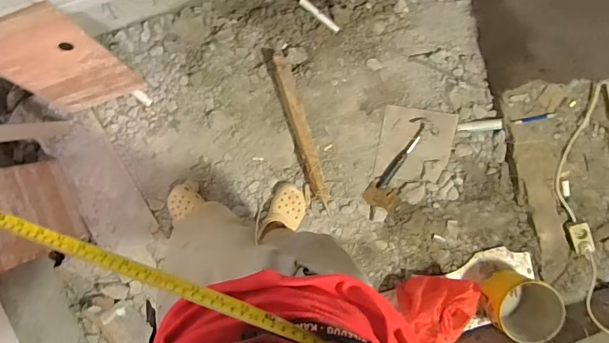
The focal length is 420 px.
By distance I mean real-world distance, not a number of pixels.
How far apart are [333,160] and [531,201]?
0.688 meters

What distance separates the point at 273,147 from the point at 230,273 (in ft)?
2.803

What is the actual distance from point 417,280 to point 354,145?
19.64 inches

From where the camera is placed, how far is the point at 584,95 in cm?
137.7

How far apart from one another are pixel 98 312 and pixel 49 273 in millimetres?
195

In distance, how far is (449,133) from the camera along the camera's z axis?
141.0 centimetres

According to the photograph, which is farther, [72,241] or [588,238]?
[588,238]

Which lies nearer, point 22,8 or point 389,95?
point 22,8

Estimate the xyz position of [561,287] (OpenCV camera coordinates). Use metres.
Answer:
(0.897, 0.404, 1.439)

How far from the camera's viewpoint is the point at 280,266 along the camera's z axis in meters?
0.554

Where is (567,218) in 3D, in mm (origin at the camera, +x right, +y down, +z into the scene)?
(895, 160, 1417)

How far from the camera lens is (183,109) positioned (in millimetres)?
1310

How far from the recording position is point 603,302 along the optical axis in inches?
51.89

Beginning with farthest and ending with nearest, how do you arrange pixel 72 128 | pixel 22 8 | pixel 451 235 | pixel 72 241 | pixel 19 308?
pixel 451 235, pixel 72 128, pixel 19 308, pixel 22 8, pixel 72 241

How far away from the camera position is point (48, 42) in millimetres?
995

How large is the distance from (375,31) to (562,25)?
52.0 cm

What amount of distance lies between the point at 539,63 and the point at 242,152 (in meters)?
0.887

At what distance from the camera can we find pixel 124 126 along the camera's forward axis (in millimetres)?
1303

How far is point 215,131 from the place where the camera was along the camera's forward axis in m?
1.338

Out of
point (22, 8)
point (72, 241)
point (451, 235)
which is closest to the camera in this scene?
point (72, 241)

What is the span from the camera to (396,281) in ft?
4.649

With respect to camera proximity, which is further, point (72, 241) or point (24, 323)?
point (24, 323)

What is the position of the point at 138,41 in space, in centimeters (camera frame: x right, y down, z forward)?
(-49.4, -38.4, 126.2)
